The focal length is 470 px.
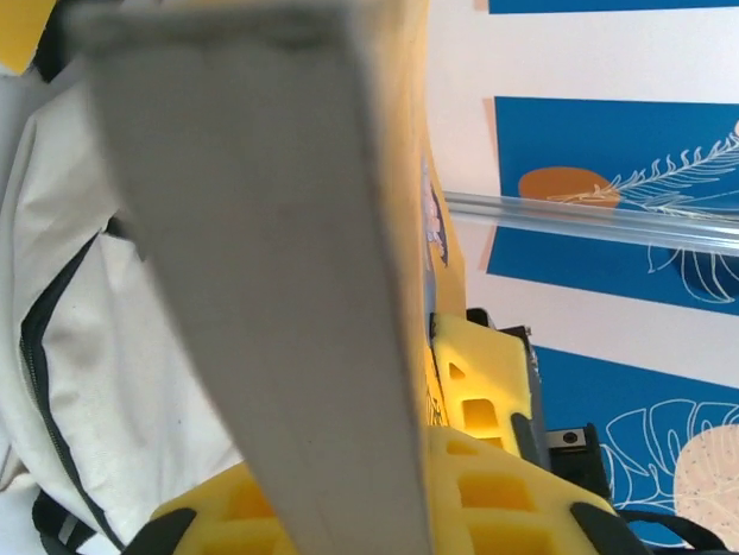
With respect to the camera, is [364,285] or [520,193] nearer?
[364,285]

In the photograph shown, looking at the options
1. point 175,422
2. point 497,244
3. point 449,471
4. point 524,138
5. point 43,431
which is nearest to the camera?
point 449,471

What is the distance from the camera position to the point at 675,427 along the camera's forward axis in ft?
2.176

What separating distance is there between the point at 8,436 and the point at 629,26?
0.608 metres

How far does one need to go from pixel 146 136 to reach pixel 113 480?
9.89 inches

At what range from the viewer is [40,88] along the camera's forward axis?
216 mm

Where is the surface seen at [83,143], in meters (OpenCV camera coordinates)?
(-0.134, -0.063, 0.218)

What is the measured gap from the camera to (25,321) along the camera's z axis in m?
0.199

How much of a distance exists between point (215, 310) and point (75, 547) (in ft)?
1.015

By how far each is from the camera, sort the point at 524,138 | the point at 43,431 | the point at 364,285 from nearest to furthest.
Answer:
the point at 364,285 → the point at 43,431 → the point at 524,138

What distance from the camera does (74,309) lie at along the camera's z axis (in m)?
0.216

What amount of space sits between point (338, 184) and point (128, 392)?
0.847 feet

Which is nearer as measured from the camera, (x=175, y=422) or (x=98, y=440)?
(x=98, y=440)

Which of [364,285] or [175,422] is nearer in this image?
[364,285]

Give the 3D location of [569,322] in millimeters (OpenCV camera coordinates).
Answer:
(328, 74, 760)

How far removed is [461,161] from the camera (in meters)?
0.771

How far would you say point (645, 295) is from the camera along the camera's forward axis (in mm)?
744

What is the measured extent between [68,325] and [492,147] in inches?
25.20

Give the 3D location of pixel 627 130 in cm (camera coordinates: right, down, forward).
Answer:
(33.9, -19.3, 60.4)

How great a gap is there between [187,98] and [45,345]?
21.3 cm

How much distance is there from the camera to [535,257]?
0.819 meters

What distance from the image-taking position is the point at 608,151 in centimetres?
65.2

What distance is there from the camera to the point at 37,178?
20.3 cm
